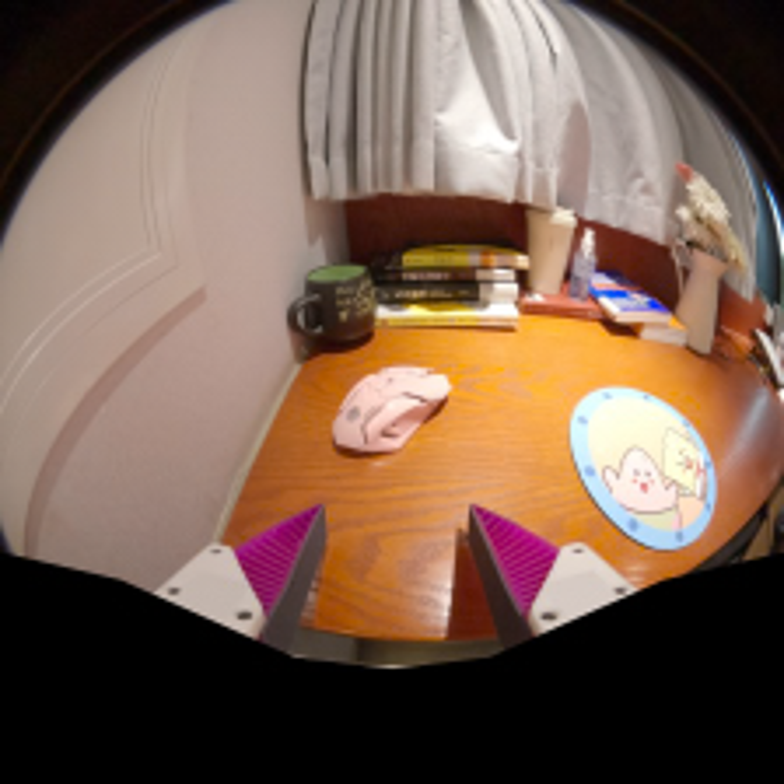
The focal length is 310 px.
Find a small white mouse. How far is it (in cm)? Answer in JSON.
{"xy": [386, 407], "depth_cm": 25.5}
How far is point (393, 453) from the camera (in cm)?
26.4
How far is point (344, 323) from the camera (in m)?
0.368
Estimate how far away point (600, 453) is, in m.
0.237
